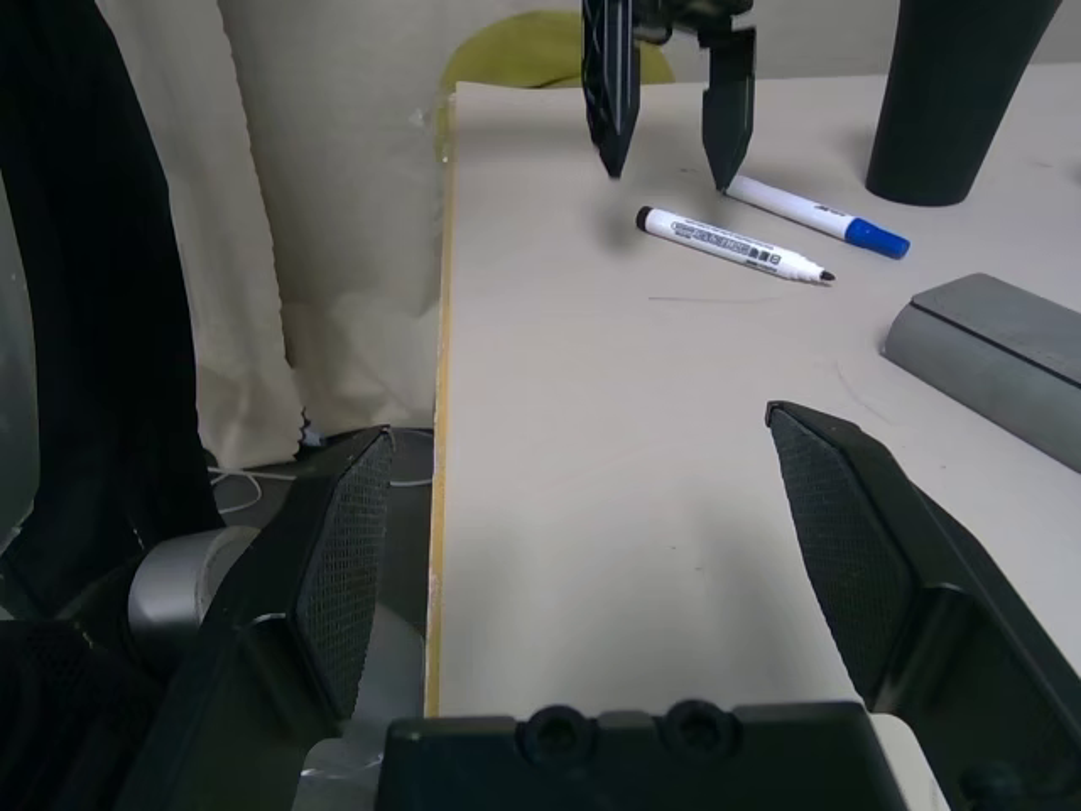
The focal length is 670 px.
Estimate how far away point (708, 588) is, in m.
0.199
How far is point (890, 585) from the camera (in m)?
0.084
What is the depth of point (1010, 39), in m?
0.354
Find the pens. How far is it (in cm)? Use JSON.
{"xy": [733, 247], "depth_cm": 35.6}
